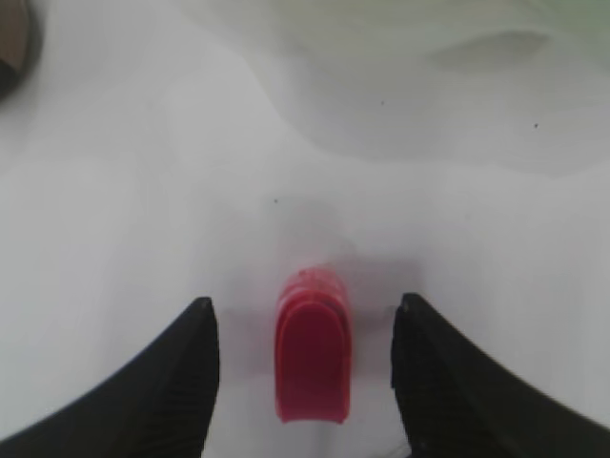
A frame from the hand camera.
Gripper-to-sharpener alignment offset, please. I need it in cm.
0.3 to the right / 0.7 down
